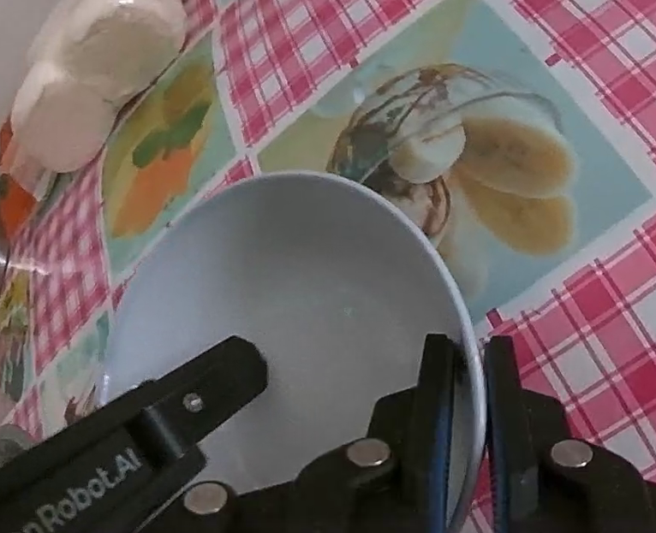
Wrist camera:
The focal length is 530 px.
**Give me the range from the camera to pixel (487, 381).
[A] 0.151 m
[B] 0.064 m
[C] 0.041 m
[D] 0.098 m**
[D] 0.098 m

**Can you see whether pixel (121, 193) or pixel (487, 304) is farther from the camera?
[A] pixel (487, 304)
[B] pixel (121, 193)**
[B] pixel (121, 193)

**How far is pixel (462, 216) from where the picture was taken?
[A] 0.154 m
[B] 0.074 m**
[A] 0.154 m

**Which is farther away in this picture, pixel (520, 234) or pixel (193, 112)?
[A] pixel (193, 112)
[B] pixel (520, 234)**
[A] pixel (193, 112)

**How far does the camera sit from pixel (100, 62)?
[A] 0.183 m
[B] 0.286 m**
[B] 0.286 m

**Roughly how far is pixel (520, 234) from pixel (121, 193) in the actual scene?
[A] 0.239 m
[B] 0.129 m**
[A] 0.239 m

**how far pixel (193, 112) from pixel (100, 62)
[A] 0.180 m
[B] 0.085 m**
[B] 0.085 m

